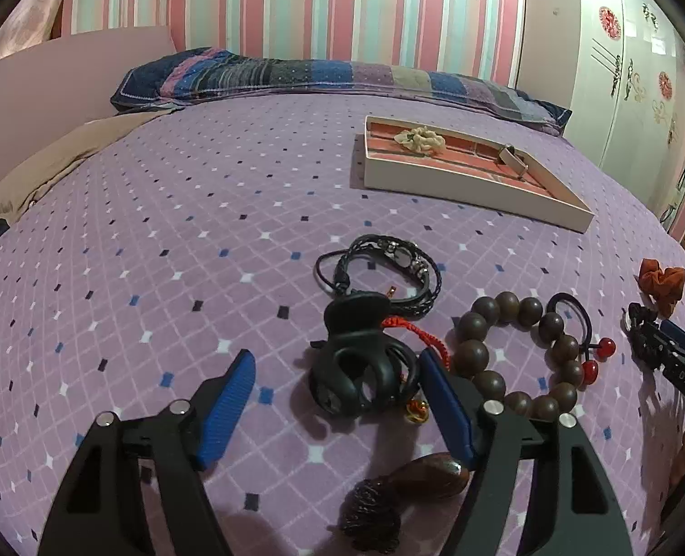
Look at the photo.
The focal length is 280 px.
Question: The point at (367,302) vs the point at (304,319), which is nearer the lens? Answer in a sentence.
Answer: It's the point at (367,302).

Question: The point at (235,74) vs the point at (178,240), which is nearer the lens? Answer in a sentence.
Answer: It's the point at (178,240).

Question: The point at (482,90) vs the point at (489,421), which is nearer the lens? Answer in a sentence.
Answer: It's the point at (489,421).

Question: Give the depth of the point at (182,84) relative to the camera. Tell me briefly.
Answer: Around 33.3 inches.

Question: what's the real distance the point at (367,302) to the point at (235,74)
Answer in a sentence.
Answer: It comes to 47.9 inches.

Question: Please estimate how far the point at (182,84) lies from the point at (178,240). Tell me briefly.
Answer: 46.3 inches or so.

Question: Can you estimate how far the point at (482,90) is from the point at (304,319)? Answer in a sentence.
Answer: That's roughly 52.7 inches.

